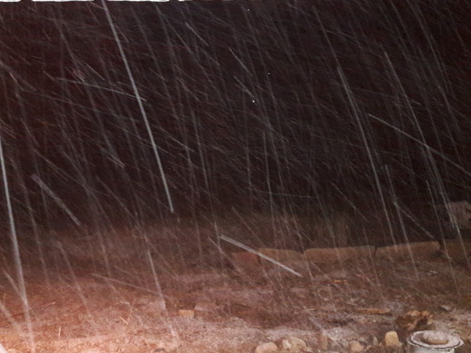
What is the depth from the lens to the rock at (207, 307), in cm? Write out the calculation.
Edges: (194, 308), (220, 308)
Actual size across the line of sight ≈ 25.4 cm
Size in pixels = 220 − 194 = 26 px
Focal length ≈ 480 px
Distance = focal length × actual size / size in pixels = 480 × 25.4 / 26 = 468.9 cm
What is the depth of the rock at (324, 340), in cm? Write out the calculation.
Edges: (323, 330), (323, 350)
Actual size across the line of sight ≈ 15.8 cm
Size in pixels = 350 − 330 = 20 px
Distance = focal length × actual size / size in pixels = 480 × 15.8 / 20 = 379.2 cm
